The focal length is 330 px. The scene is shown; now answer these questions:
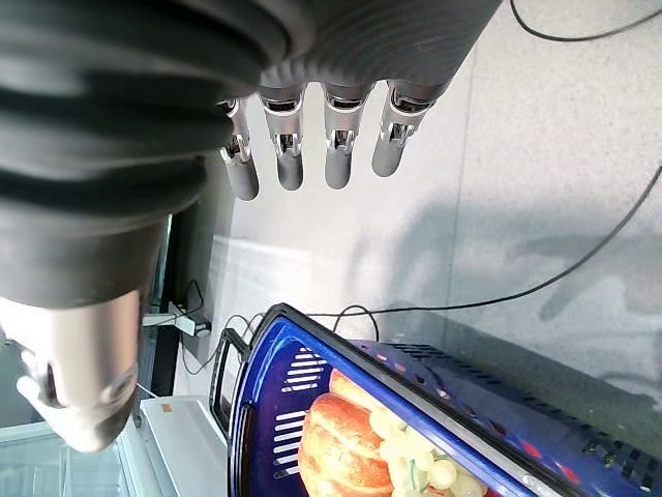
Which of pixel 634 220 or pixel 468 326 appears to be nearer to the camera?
pixel 634 220

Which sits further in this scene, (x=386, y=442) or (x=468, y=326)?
(x=468, y=326)

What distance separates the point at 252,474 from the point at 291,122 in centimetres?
50.8

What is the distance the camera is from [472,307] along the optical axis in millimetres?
628

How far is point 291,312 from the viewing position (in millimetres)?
401

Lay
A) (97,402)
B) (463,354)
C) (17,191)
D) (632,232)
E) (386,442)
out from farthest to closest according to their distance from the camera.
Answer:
(463,354) → (632,232) → (386,442) → (97,402) → (17,191)

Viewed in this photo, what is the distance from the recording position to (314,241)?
103.6 cm

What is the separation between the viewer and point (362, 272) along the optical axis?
861 millimetres

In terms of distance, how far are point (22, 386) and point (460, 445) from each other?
0.808ft

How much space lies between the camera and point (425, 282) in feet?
2.346

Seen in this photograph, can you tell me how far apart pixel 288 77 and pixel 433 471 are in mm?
349

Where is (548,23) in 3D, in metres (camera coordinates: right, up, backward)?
(0.426, 0.432, -0.595)

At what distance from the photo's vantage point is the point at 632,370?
448 mm

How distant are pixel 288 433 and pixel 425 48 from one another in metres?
0.535

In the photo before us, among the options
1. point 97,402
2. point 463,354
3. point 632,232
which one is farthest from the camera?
point 463,354

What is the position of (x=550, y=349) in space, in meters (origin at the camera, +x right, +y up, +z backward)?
(0.378, -0.139, -0.525)

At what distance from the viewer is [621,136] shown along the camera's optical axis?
19.44 inches

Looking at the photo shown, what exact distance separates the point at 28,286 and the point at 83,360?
0.018 meters

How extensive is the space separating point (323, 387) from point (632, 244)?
1.623 feet

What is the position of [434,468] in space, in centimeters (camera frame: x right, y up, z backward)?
(11.3, -19.3, -30.8)

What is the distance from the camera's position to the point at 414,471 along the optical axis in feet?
1.043

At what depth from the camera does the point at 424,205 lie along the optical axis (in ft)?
2.440

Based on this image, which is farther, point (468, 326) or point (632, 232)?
point (468, 326)
